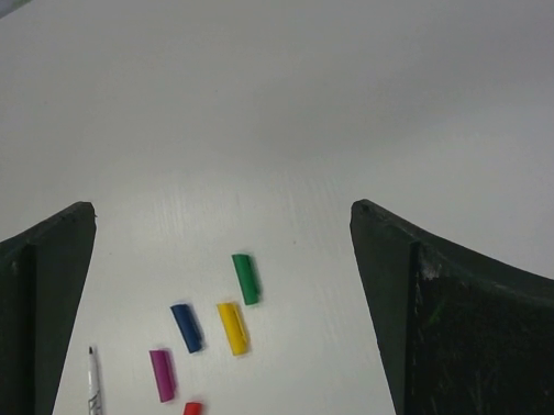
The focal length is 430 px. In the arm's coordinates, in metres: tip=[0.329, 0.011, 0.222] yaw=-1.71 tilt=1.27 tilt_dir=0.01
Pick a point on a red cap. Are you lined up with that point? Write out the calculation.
Red cap: at (197, 405)
Spot straight below the gripper: (347, 267)
Error right in the picture ≈ -0.127 m
Error up in the picture ≈ -0.102 m
Picture right, in the arm's axes = (cos(yaw), sin(yaw)) = (cos(-1.71), sin(-1.71)) = (-0.139, -0.990)
Picture up, in the arm's axes = (-sin(yaw), cos(yaw)) = (0.990, -0.139)
Move = error right × picture right + error up × picture up = -0.127 × (-0.139, -0.990) + (-0.102) × (0.990, -0.139) = (-0.083, 0.140) m
New position = tip + move = (0.329, 0.011) + (-0.083, 0.140) = (0.246, 0.151) m
Distance to move = √((-0.083)² + 0.140²) = 0.163 m
Lined up (within 0.02 m)? 0.163 ≥ 0.02, so no
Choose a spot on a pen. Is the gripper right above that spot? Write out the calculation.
Pen: at (93, 377)
Spot straight below the gripper: (347, 267)
Error right in the picture ≈ -0.233 m
Error up in the picture ≈ -0.086 m
Picture right, in the arm's axes = (cos(yaw), sin(yaw)) = (cos(-1.71), sin(-1.71)) = (-0.139, -0.990)
Picture up, in the arm's axes = (-sin(yaw), cos(yaw)) = (0.990, -0.139)
Move = error right × picture right + error up × picture up = -0.233 × (-0.139, -0.990) + (-0.086) × (0.990, -0.139) = (-0.053, 0.243) m
New position = tip + move = (0.329, 0.011) + (-0.053, 0.243) = (0.276, 0.254) m
Distance to move = √((-0.053)² + 0.243²) = 0.249 m
Lined up (within 0.02 m)? 0.249 ≥ 0.02, so no
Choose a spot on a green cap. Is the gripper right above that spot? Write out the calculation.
Green cap: at (243, 261)
Spot straight below the gripper: (347, 267)
Error right in the picture ≈ -0.081 m
Error up in the picture ≈ 0.009 m
Picture right, in the arm's axes = (cos(yaw), sin(yaw)) = (cos(-1.71), sin(-1.71)) = (-0.139, -0.990)
Picture up, in the arm's axes = (-sin(yaw), cos(yaw)) = (0.990, -0.139)
Move = error right × picture right + error up × picture up = -0.081 × (-0.139, -0.990) + 0.009 × (0.990, -0.139) = (0.020, 0.079) m
New position = tip + move = (0.329, 0.011) + (0.020, 0.079) = (0.349, 0.090) m
Distance to move = √(0.020² + 0.079²) = 0.081 m
Lined up (within 0.02 m)? 0.081 ≥ 0.02, so no
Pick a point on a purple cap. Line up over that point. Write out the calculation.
Purple cap: at (163, 366)
Spot straight below the gripper: (347, 267)
Error right in the picture ≈ -0.158 m
Error up in the picture ≈ -0.074 m
Picture right, in the arm's axes = (cos(yaw), sin(yaw)) = (cos(-1.71), sin(-1.71)) = (-0.139, -0.990)
Picture up, in the arm's axes = (-sin(yaw), cos(yaw)) = (0.990, -0.139)
Move = error right × picture right + error up × picture up = -0.158 × (-0.139, -0.990) + (-0.074) × (0.990, -0.139) = (-0.051, 0.167) m
New position = tip + move = (0.329, 0.011) + (-0.051, 0.167) = (0.278, 0.178) m
Distance to move = √((-0.051)² + 0.167²) = 0.175 m
Lined up already (within 0.02 m)? 0.175 ≥ 0.02, so no
